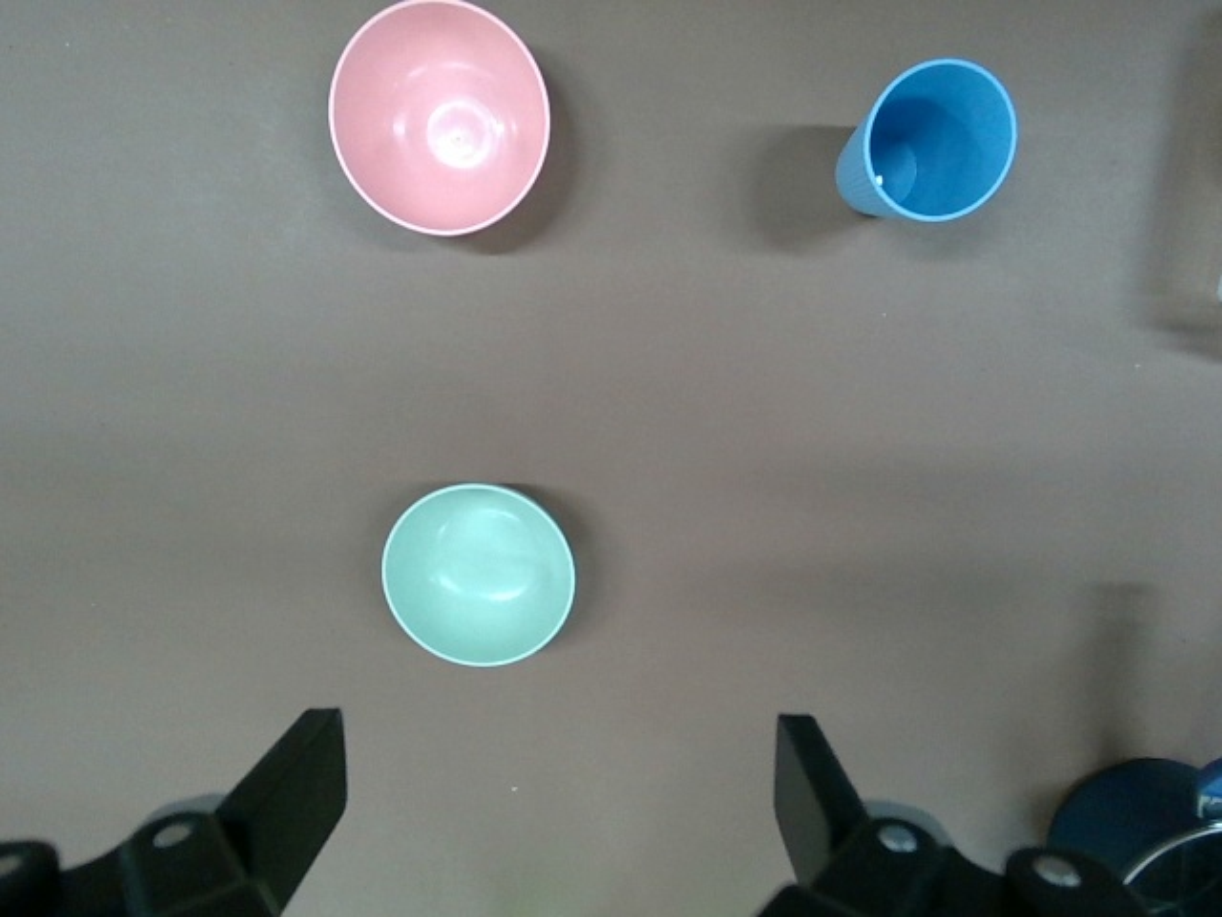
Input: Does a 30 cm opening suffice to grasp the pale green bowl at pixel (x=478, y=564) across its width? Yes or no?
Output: yes
